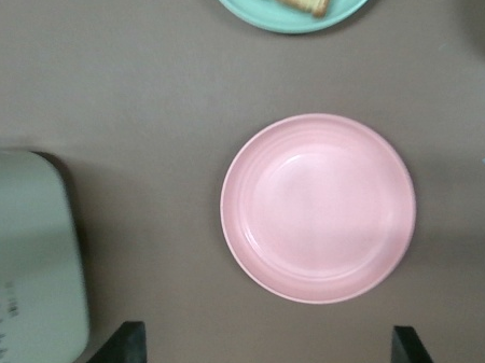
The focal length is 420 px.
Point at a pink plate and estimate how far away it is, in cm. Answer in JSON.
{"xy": [319, 207], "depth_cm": 45.0}
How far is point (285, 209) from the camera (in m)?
0.453
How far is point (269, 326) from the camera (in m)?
0.478
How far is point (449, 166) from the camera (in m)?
0.436
